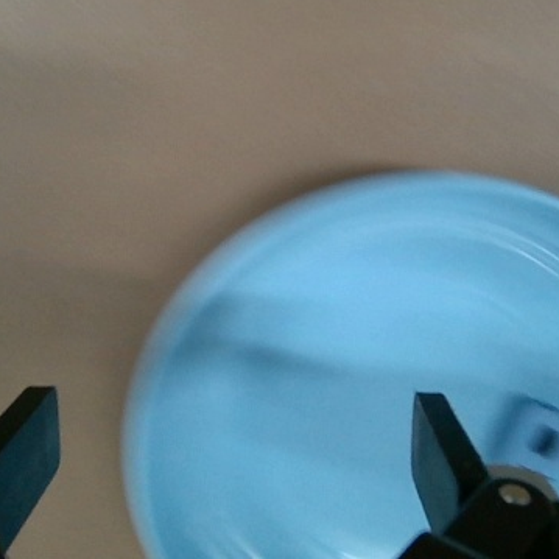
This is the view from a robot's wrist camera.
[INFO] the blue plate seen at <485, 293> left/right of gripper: Right
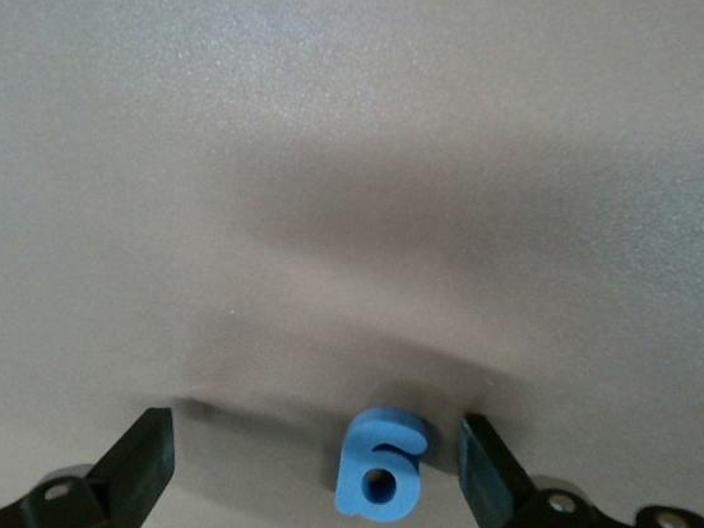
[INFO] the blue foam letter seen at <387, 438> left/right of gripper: Right
